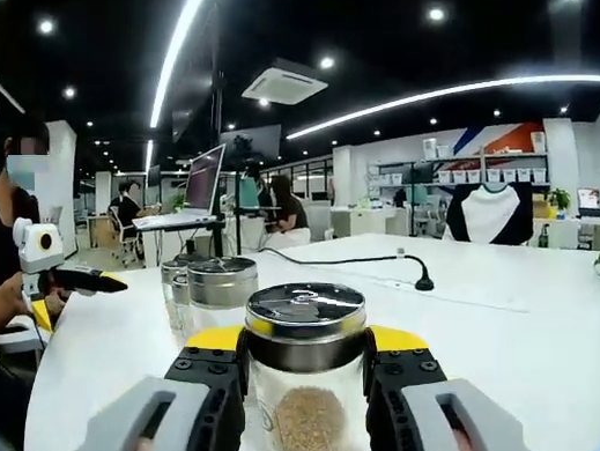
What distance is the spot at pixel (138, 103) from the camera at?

326 cm.

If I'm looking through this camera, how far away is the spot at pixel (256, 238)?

216 cm.

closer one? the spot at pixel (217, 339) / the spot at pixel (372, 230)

The spot at pixel (217, 339).

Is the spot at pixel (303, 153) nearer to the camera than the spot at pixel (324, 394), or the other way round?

The spot at pixel (324, 394).

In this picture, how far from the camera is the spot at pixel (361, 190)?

577 cm.

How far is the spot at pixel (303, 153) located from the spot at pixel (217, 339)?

597 cm.

